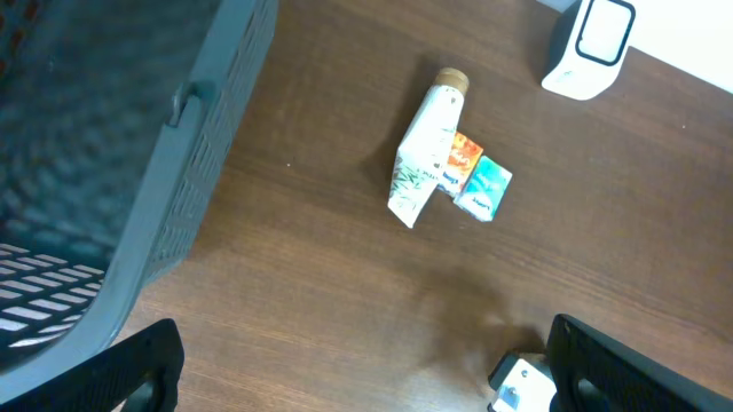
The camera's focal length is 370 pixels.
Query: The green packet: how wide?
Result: Roughly 52 mm
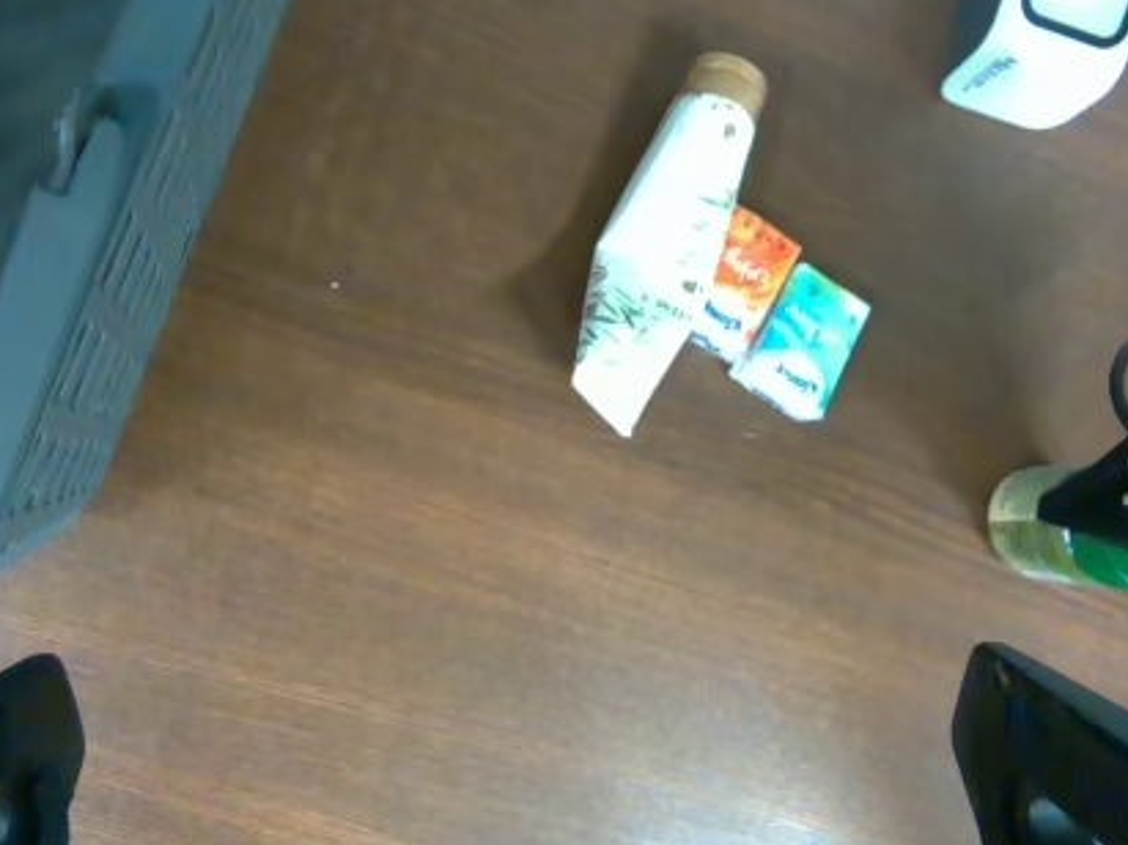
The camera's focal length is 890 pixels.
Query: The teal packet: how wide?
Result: Roughly 52 mm
